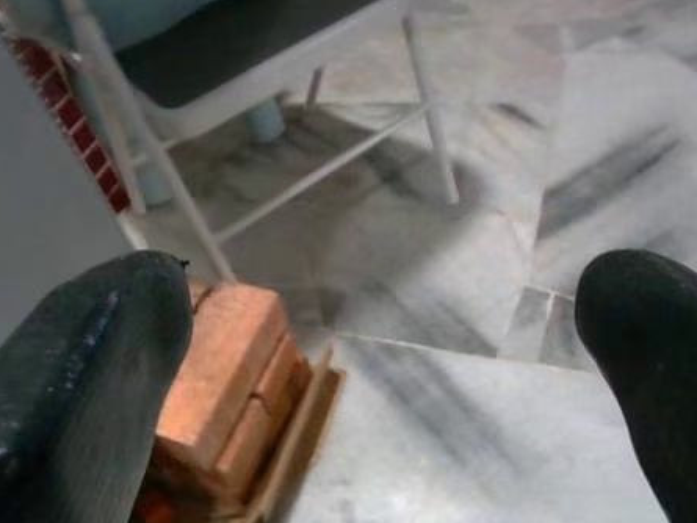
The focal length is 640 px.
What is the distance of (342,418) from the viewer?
86.4 centimetres

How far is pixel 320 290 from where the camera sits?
101.2 cm

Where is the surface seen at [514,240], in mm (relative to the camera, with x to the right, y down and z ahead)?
(263, -33, 1020)

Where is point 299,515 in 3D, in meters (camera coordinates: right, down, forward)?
(-0.059, 0.310, 0.788)

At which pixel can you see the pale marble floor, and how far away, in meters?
(628,169), 1.084 meters

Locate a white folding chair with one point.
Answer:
[252, 28]

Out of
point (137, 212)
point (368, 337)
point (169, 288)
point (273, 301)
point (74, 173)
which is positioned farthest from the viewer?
point (137, 212)

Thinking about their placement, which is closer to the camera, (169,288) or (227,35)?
(169,288)

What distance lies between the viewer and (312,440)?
84.2 cm

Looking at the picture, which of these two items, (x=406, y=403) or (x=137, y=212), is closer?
(x=406, y=403)

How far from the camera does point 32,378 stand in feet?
0.208

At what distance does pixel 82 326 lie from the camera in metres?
0.070

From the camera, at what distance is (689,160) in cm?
107.9

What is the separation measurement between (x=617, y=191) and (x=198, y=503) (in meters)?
0.794

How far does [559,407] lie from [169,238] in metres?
0.710

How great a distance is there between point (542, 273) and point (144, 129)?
601mm

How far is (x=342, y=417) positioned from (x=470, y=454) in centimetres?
17.4

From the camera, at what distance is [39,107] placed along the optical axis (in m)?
0.507

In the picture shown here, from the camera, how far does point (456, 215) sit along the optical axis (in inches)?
42.26
